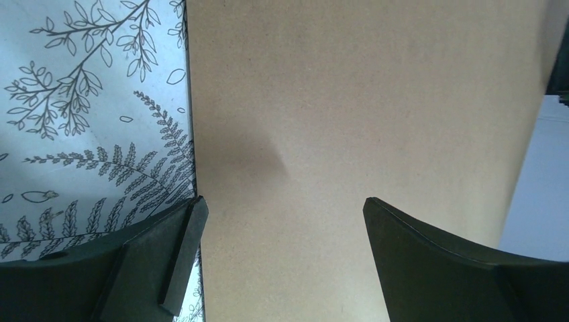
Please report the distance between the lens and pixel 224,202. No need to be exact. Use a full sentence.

As far as I can tell, pixel 224,202 is 7 inches from the camera.

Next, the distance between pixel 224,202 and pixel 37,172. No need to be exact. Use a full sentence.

The distance from pixel 224,202 to pixel 37,172 is 3 inches.

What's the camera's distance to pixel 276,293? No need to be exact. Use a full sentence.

In this image, the depth of pixel 276,293 is roughly 9 inches.

